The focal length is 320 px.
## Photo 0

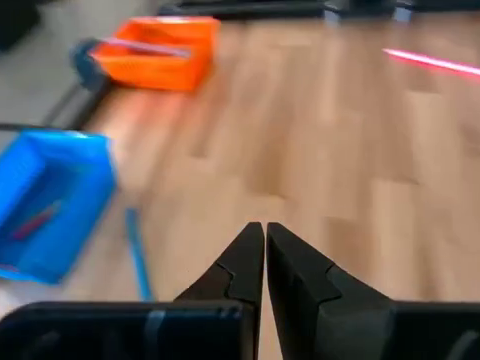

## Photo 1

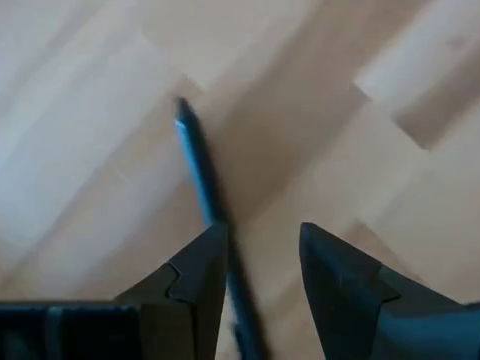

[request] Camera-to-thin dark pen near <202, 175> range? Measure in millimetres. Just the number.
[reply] 155
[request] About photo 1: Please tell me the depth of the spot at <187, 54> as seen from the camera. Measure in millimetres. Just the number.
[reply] 154
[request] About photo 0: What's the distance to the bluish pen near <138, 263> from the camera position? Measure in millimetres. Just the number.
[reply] 295
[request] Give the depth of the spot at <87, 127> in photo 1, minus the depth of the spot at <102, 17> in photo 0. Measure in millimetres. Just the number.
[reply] -2627
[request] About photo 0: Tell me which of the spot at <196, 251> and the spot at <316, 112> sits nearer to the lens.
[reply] spot at <196, 251>
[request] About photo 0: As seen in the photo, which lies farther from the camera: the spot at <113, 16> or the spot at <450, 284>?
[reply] spot at <113, 16>
